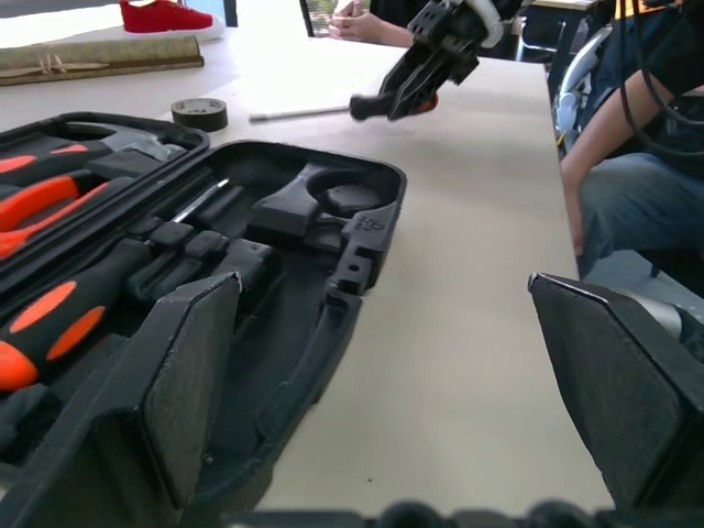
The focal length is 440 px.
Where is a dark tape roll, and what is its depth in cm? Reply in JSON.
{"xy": [204, 114], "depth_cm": 40.5}
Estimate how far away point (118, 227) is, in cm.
22.9
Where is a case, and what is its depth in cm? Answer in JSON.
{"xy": [160, 424], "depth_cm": 6.1}
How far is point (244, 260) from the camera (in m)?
0.212
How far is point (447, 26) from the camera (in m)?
0.350
